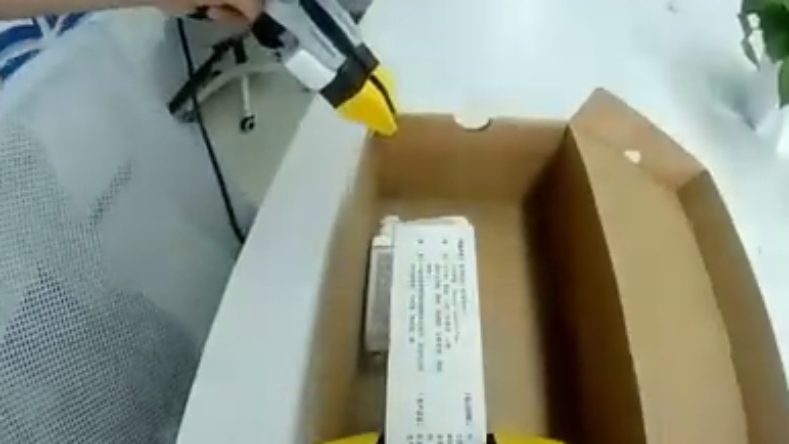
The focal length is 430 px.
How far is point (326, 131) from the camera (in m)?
0.44
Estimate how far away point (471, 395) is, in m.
0.12
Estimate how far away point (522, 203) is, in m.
0.37
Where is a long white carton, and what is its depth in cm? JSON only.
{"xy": [436, 357], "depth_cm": 12.3}
